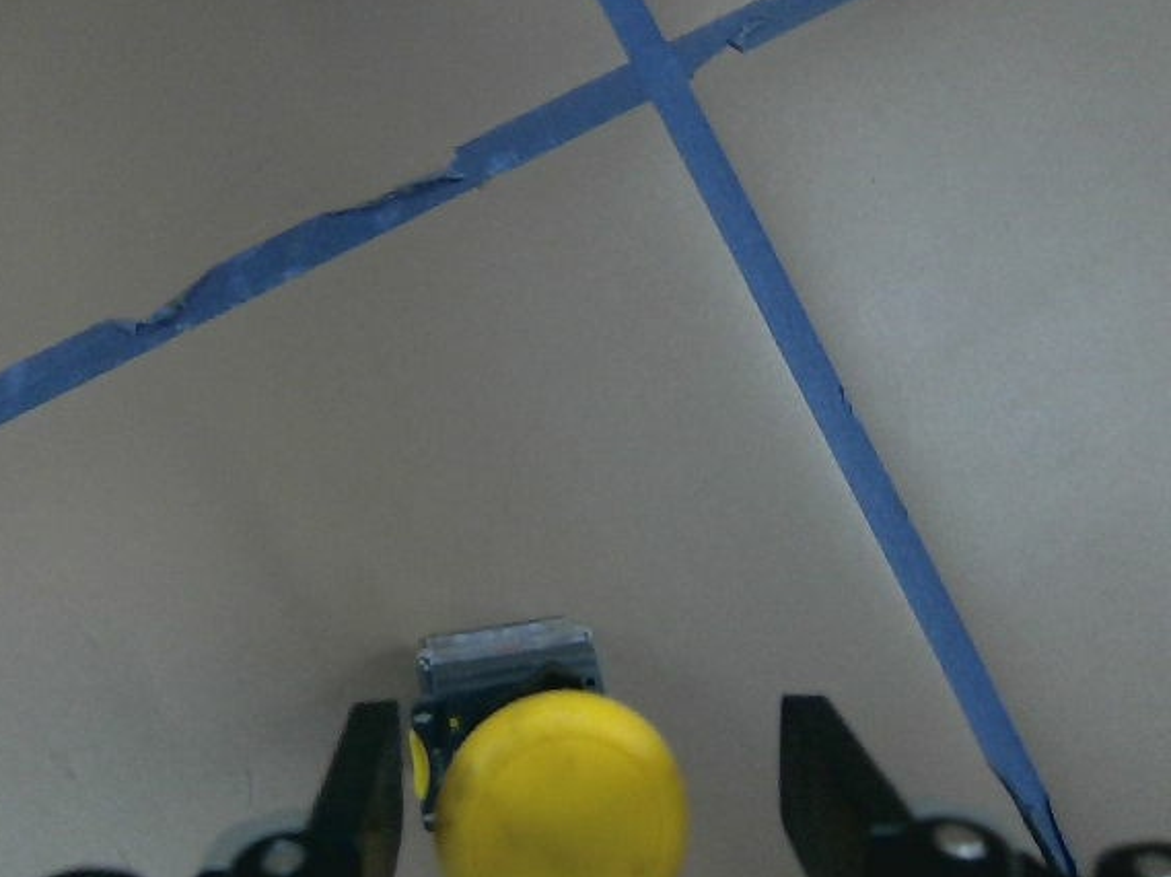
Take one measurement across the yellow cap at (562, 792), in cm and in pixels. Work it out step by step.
True size ≈ 3.6 cm
Endpoints: (441, 792), (684, 792)
Size in pixels = 684 − 441 = 243 px
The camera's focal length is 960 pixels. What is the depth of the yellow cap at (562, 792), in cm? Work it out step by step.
Depth = focal length × true size / size in pixels = 960 × 3.6 / 243 = 14.2 cm
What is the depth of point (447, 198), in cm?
21.6
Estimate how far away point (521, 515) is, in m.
0.217
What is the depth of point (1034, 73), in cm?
23.5
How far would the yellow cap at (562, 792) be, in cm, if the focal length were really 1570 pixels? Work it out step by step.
Depth = focal length × true size / size in pixels = 1570 × 3.6 / 243 = 23.3 cm
